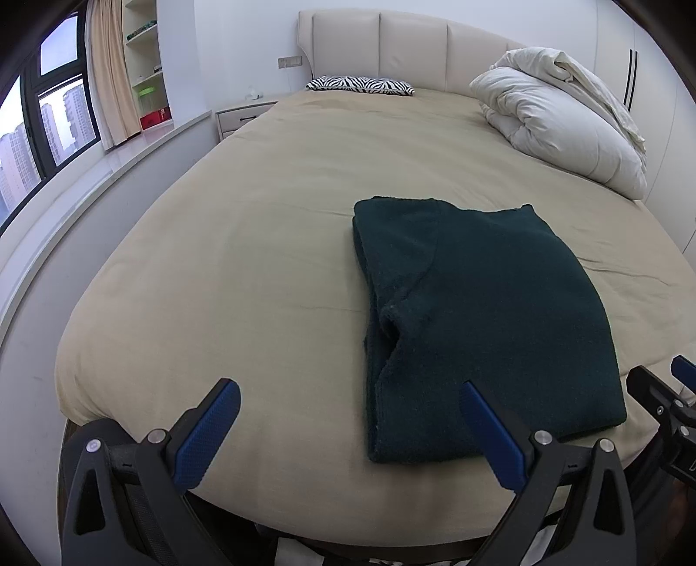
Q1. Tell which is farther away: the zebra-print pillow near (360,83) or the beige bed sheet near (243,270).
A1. zebra-print pillow

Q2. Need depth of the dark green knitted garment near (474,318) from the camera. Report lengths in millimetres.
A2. 166

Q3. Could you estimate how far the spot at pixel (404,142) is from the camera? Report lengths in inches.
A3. 18.6

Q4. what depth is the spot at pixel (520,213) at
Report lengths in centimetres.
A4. 26.7

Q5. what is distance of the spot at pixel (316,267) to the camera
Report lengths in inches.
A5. 9.4

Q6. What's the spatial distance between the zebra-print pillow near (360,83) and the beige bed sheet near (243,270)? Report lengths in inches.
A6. 60.3

